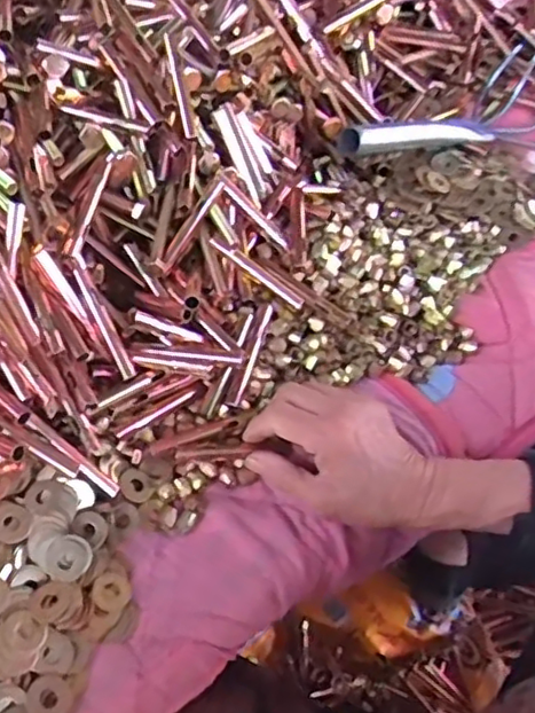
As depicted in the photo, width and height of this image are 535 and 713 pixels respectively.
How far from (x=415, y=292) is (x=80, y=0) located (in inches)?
14.10

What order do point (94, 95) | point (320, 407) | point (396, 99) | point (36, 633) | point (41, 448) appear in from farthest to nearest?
point (396, 99) → point (94, 95) → point (320, 407) → point (41, 448) → point (36, 633)

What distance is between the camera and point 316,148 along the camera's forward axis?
0.706 meters

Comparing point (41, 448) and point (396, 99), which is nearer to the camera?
point (41, 448)

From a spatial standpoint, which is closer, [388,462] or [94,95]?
[388,462]

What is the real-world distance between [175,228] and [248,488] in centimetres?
21.1

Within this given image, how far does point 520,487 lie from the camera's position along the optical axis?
0.459 meters

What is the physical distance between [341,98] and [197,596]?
495 mm

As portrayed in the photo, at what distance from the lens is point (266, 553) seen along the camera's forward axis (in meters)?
0.455

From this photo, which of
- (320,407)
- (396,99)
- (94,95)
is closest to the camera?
(320,407)

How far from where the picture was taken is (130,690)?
15.43 inches

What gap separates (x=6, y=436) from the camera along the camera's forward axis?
0.425 meters

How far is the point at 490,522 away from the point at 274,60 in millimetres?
409

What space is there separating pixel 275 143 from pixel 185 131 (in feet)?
0.352

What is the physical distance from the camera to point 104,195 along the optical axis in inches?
21.09

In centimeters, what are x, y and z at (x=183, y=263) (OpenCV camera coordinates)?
(-6.7, -7.3, 55.2)

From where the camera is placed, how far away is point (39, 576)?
415mm

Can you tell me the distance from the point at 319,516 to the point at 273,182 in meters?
0.297

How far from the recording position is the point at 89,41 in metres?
0.574

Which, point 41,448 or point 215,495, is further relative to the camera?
point 215,495

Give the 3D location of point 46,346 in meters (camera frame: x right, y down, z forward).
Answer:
(-0.146, -0.006, 0.450)

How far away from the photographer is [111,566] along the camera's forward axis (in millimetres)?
429

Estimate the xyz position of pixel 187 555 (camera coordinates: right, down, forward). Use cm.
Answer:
(-5.3, 13.1, 45.4)
